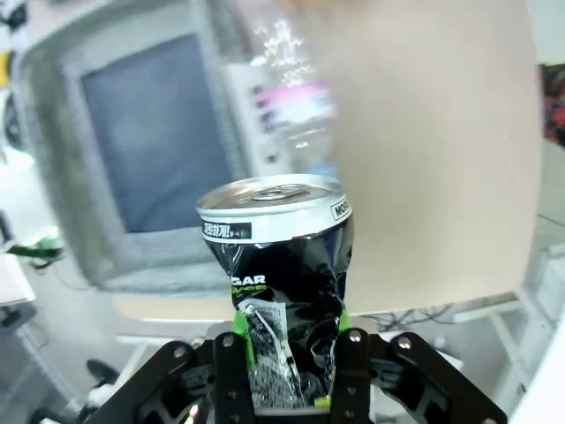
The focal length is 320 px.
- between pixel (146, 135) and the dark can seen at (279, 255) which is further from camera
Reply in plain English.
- Of pixel (146, 135) and the dark can seen at (279, 255), the more distant from the viewpoint is pixel (146, 135).
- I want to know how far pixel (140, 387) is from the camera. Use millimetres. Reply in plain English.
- The estimated depth of pixel (140, 387) from the camera is 81 millimetres.
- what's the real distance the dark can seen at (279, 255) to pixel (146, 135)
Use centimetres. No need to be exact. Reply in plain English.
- Measured in 3D, the distance from the dark can seen at (279, 255) to pixel (146, 135) is 27 centimetres.
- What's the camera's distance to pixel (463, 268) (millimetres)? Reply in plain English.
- Pixel (463, 268) is at a depth of 348 millimetres.
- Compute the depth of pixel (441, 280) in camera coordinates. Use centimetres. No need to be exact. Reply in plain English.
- From the lens, pixel (441, 280) is about 36 centimetres away.
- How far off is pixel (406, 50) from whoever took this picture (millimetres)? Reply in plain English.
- The camera is separated from pixel (406, 50) by 261 millimetres.
